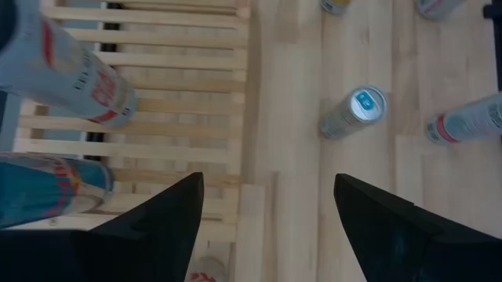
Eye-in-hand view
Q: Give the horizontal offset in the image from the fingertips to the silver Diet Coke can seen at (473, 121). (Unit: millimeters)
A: 308 millimeters to the right
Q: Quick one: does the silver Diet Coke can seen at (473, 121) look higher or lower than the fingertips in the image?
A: higher
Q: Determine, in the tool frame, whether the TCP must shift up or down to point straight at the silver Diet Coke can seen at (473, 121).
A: down
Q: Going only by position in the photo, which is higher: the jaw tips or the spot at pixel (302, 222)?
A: the jaw tips
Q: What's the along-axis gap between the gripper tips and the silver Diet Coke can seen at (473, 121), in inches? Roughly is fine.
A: 10 inches
